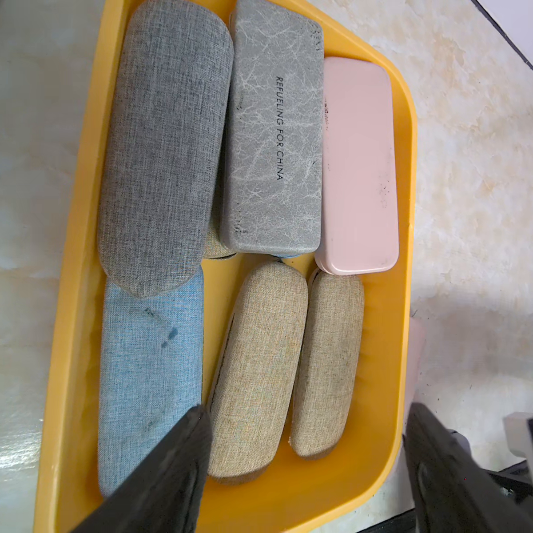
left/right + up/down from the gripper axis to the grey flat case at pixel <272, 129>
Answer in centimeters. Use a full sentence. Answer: In the gripper's own frame, pointing the fingers straight at the grey flat case at pixel <272, 129> calls for a shift of 1.9 centimeters left and 7.0 centimeters up.
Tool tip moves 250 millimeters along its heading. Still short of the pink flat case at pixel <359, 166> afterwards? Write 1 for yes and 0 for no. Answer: 0
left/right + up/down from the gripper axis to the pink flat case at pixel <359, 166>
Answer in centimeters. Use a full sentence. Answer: The alignment correction needed for the pink flat case at pixel <359, 166> in the gripper frame is 4.6 centimeters right and 4.1 centimeters up.
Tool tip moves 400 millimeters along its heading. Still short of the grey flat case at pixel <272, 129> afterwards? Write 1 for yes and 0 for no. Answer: 0
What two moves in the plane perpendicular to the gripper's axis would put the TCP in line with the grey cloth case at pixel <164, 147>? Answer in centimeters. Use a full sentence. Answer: Aligning the claw with the grey cloth case at pixel <164, 147> in gripper coordinates takes 7.3 centimeters left and 6.5 centimeters up.
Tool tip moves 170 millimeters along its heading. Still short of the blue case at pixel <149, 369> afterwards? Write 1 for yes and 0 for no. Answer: 0
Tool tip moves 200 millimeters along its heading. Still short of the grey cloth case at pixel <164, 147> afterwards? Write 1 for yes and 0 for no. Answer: 0
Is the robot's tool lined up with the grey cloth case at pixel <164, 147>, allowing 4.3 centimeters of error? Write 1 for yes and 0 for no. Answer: 0
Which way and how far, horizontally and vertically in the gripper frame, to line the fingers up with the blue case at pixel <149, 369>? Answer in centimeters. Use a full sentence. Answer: To line the gripper up with the blue case at pixel <149, 369> in its own frame, it should move 9.5 centimeters left and 5.4 centimeters down.
